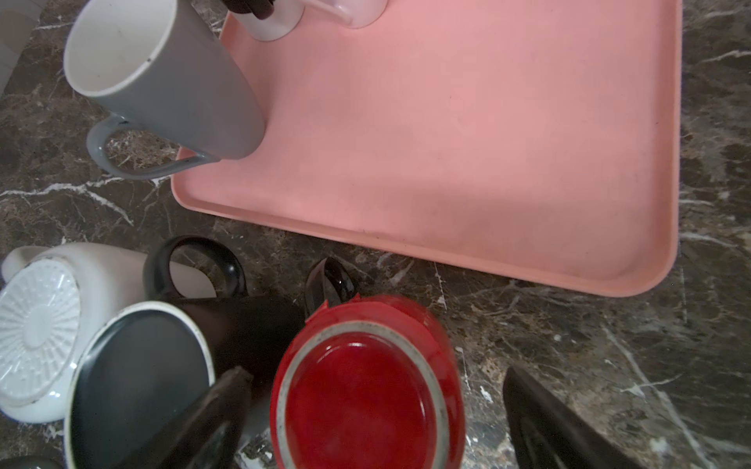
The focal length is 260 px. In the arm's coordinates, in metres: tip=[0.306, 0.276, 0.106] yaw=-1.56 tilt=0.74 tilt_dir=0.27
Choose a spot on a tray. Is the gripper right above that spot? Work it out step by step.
Tray: at (447, 142)
Where the gripper would land: (380, 376)
Offset right in the image ≈ 0.036 m
Offset up in the image ≈ 0.141 m
Image right, in the arm's axes = (cos(yaw), sin(yaw)) = (cos(-1.56), sin(-1.56)) = (0.011, -1.000)
Image up, in the arm's axes = (-sin(yaw), cos(yaw)) = (1.000, 0.011)
Move = offset right × image right + offset up × image up = 0.036 × (0.011, -1.000) + 0.141 × (1.000, 0.011) = (0.141, -0.034) m
Goal = tip + move = (0.306, 0.276) + (0.141, -0.034) = (0.447, 0.242) m
Distance to move = √(0.141² + (-0.034)²) = 0.145 m
Lined up (within 0.02 m)? 0.145 ≥ 0.02, so no
